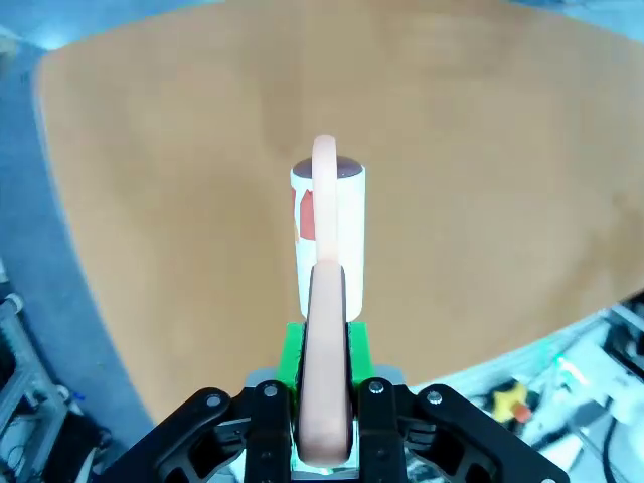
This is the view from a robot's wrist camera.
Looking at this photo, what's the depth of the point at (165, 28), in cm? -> 33.5 cm
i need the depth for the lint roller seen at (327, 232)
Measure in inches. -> 6.4 in
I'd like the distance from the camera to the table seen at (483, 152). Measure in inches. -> 18.0 in
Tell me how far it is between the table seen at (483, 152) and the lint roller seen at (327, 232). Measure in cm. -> 38.9 cm
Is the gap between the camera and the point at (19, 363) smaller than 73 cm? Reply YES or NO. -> NO
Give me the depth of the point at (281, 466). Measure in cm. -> 7.9 cm
